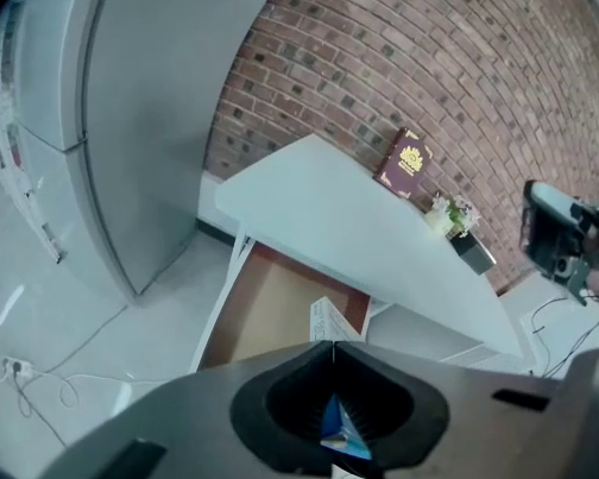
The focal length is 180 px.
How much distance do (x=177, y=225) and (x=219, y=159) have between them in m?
0.36

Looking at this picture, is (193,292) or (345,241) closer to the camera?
(345,241)

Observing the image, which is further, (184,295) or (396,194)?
(184,295)

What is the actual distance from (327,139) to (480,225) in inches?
35.18

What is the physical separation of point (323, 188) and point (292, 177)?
70mm

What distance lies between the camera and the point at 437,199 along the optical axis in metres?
0.63

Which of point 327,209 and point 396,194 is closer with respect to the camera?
point 327,209

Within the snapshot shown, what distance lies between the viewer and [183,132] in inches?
20.17

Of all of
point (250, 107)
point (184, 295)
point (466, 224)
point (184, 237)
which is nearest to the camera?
point (466, 224)

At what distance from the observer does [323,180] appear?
38.7 cm

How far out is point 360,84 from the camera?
0.49 meters

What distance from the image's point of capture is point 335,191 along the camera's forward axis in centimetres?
37.7

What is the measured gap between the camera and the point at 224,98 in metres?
0.61

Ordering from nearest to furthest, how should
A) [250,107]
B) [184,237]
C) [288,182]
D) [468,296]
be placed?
[288,182] → [468,296] → [250,107] → [184,237]

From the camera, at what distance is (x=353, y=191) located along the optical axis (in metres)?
0.42

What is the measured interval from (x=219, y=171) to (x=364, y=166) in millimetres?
668

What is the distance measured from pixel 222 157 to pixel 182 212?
0.31m

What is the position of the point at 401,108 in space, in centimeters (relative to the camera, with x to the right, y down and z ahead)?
(34.6, -48.4, 50.2)

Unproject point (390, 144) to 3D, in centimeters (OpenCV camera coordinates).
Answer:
(33.8, -37.6, 59.1)

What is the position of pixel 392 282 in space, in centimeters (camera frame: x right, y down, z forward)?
(15.9, 7.4, 27.4)

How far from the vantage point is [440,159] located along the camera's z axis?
560mm

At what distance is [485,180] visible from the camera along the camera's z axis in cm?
52.9

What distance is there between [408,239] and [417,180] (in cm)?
31.1
